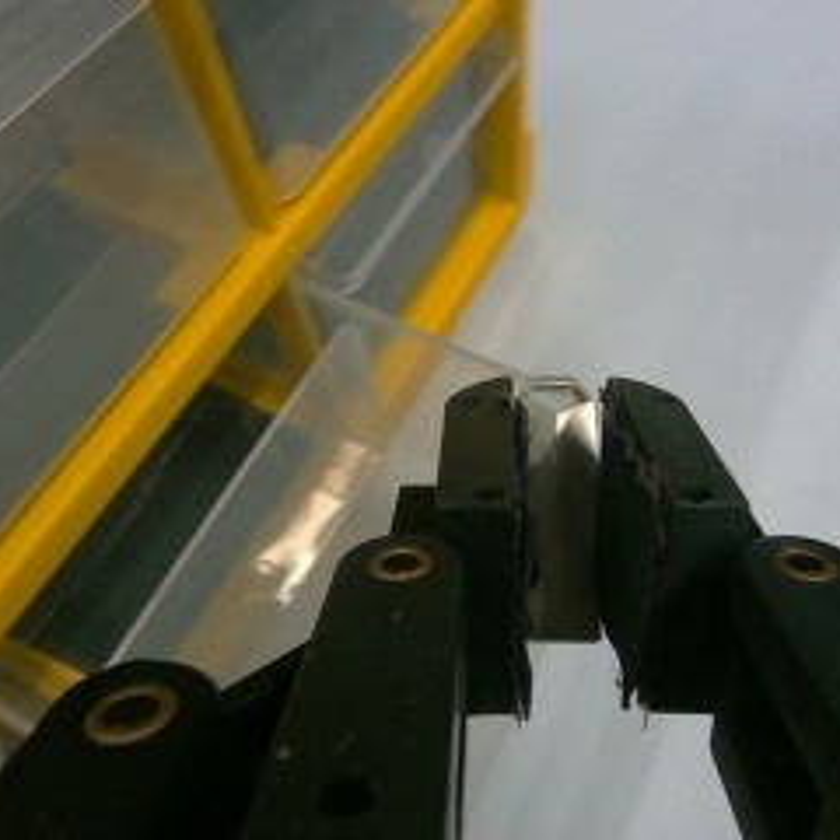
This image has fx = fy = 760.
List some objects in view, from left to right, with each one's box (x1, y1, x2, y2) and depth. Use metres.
1. clear plastic drawer: [116, 290, 508, 682]; 0.210 m
2. clear plastic drawer: [206, 0, 458, 196]; 0.178 m
3. clear plastic drawer: [301, 32, 518, 312]; 0.264 m

